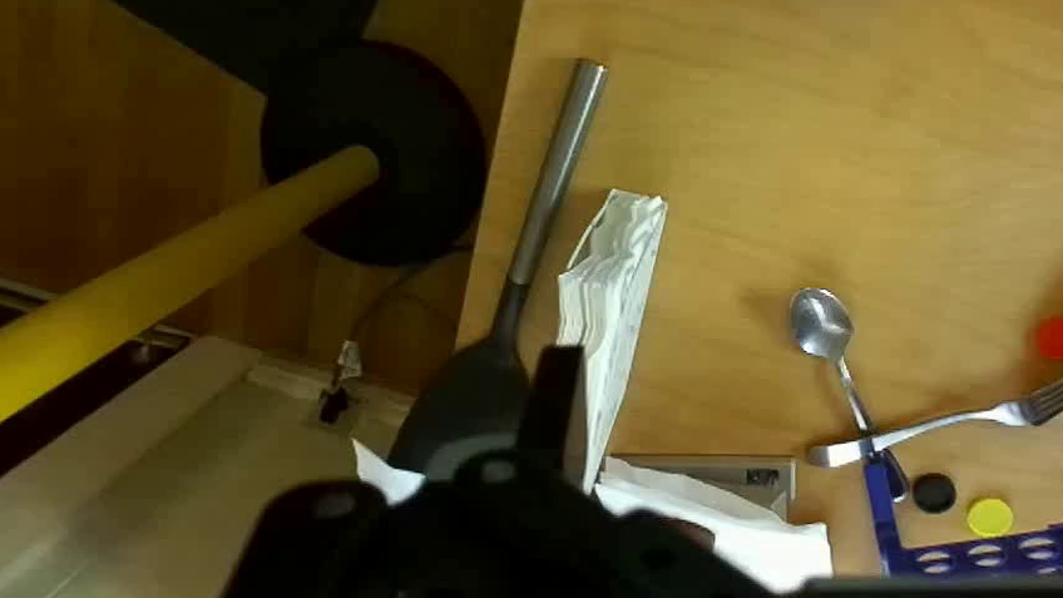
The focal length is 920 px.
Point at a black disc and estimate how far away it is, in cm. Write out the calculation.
Location: (366, 97)
Edge pixels: (338, 48), (409, 262)
Size in the image = √((409 − 338)² + (262 − 48)²) = 225 px
Actual size ≈ 41.1 cm
Depth = focal length × actual size ÷ size in the image = 920 × 41.1 ÷ 225 = 168.1 cm
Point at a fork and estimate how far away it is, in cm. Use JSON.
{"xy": [1024, 413], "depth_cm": 65.6}
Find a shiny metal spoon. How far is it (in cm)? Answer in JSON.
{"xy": [817, 316], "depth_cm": 64.2}
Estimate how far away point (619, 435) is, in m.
0.712
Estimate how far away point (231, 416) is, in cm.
182.4
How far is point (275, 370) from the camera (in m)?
1.976
